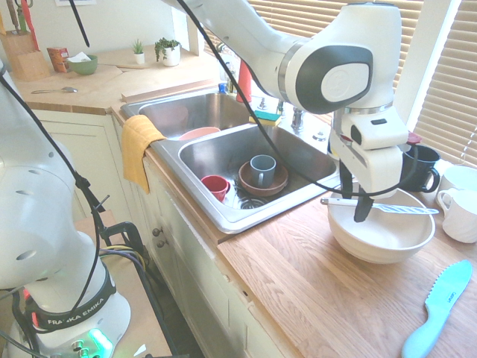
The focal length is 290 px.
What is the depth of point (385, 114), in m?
0.42
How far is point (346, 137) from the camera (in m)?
0.47
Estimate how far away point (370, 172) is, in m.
0.41
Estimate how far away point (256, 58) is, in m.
0.44
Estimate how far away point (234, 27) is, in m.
0.40
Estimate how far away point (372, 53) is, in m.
0.37
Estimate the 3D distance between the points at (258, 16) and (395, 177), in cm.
30.1
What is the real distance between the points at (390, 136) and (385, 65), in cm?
9.5
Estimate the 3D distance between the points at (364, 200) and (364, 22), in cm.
26.6
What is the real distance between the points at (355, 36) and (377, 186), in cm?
20.3
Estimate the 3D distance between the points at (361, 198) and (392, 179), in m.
0.08
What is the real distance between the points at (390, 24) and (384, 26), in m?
0.008
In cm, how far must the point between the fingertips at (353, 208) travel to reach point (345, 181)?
5.5
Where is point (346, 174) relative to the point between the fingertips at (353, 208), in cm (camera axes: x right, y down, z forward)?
-1.2, -6.5, 0.4
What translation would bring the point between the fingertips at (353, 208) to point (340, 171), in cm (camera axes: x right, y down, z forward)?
-2.1, -7.1, 0.9
